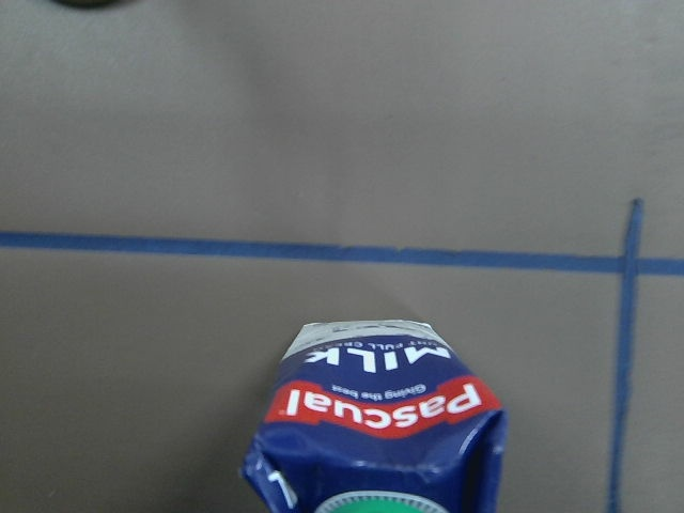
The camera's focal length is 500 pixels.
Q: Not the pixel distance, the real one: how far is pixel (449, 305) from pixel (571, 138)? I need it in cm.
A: 12.7 centimeters
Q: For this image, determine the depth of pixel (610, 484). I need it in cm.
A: 30.5 centimeters
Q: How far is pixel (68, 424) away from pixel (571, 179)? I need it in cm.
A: 35.4 centimeters
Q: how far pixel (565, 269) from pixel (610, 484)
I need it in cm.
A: 13.5 centimeters
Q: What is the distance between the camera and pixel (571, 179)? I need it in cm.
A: 30.6 centimeters
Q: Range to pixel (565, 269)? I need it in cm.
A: 30.6 centimeters
